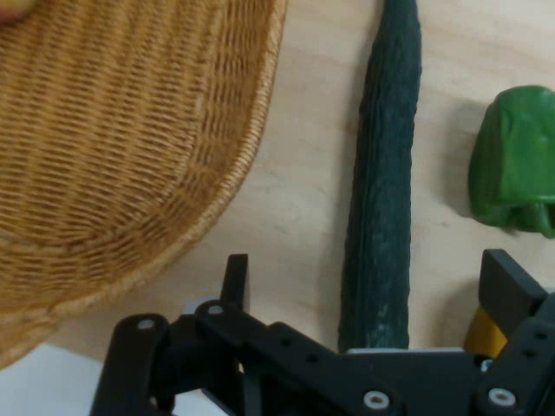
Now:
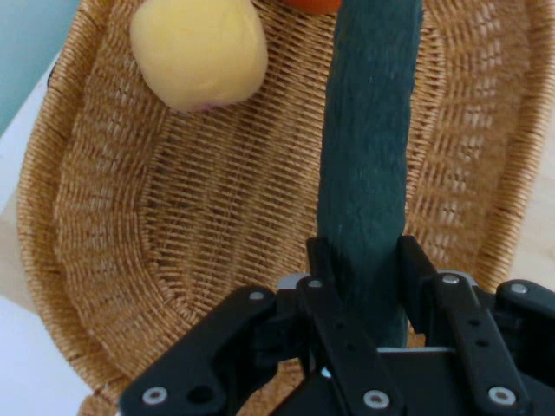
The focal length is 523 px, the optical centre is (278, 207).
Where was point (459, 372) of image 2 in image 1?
on the gripper
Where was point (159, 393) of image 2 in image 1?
on the gripper
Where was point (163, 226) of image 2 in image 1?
out of view
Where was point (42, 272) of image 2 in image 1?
out of view
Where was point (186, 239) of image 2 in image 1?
out of view
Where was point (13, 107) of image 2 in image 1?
out of view
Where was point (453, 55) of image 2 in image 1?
out of view
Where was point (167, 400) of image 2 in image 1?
on the gripper
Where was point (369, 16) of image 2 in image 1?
out of view
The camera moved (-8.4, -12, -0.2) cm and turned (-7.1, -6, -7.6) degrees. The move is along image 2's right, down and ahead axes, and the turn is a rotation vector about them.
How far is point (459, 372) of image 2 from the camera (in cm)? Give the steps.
Same point in image 1: it moves with the camera, so can't triangulate
Depth ≈ 11.0 cm
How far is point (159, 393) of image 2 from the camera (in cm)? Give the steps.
Same point in image 1: it moves with the camera, so can't triangulate
Depth ≈ 10.3 cm
